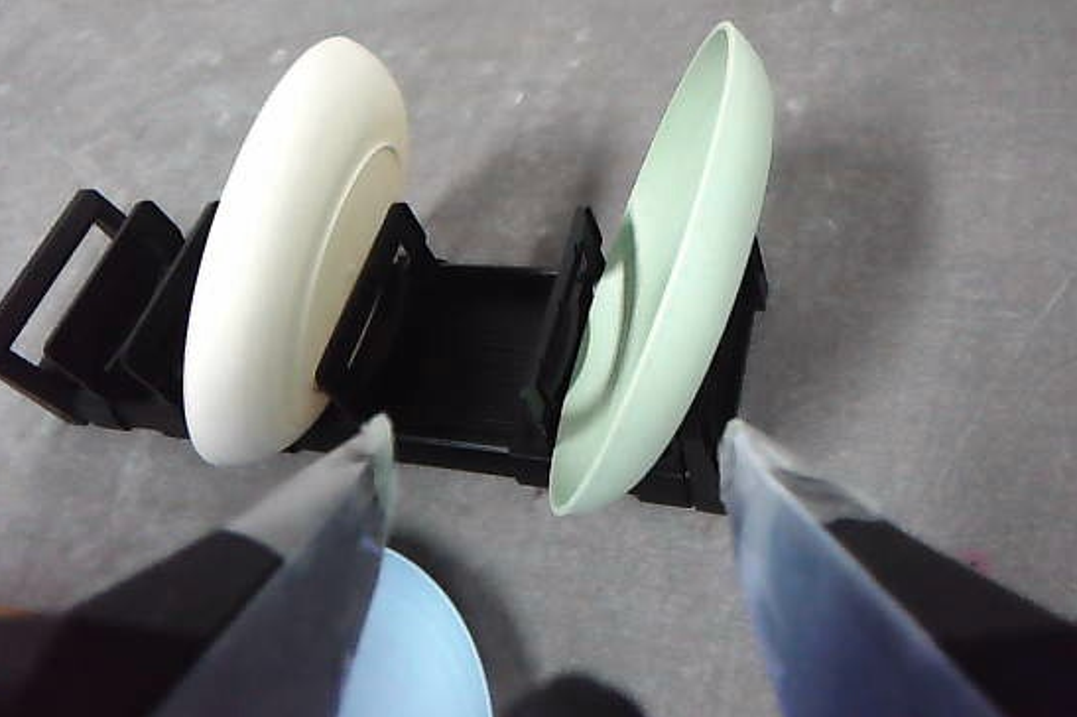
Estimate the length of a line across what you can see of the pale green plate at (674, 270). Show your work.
Actual size ≈ 16.3 cm
Opposite edges: (586, 510), (753, 49)
Size in the image = √((753 - 586)² + (510 - 49)²) = 490 px
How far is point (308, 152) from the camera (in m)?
0.324
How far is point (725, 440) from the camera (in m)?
0.134
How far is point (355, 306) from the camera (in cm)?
41.5
